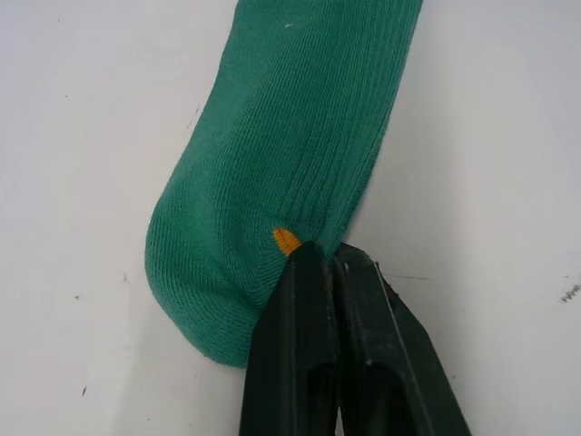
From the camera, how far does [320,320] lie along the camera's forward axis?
0.06m

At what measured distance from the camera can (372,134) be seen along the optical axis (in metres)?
0.10

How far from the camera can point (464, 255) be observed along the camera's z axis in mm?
99

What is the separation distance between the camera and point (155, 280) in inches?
3.51

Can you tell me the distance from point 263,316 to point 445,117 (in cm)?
9.1

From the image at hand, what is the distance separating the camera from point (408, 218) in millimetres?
108

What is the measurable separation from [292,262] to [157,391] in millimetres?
54

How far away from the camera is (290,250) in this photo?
0.310ft

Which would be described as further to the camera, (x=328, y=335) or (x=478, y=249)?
(x=478, y=249)

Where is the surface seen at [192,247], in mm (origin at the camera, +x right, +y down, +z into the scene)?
(-29, 9, 96)

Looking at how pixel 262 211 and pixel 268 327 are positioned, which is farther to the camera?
pixel 262 211

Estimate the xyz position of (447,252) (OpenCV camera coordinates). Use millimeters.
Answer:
(43, 11, 101)

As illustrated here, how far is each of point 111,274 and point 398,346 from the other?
0.09m

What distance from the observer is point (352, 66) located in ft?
0.36

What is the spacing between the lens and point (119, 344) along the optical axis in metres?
0.10

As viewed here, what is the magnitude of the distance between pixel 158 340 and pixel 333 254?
54 millimetres

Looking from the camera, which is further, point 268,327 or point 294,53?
point 294,53

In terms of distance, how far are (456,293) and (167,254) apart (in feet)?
0.26

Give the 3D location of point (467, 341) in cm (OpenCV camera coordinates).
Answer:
(4.5, 3.3, 9.1)

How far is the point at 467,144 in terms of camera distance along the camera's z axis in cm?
11.2

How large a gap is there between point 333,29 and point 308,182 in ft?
0.17
